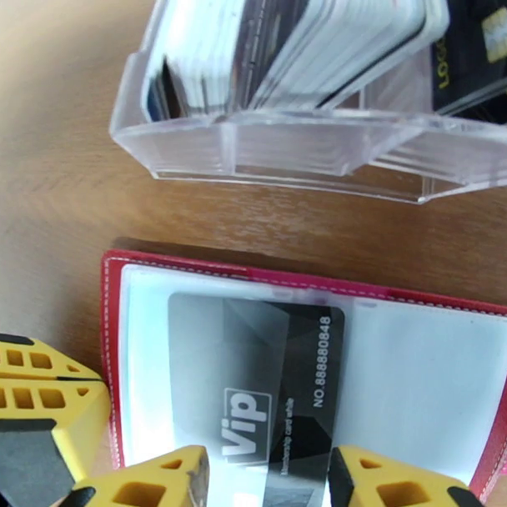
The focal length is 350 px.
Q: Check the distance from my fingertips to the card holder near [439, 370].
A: 51 millimeters in a straight line.
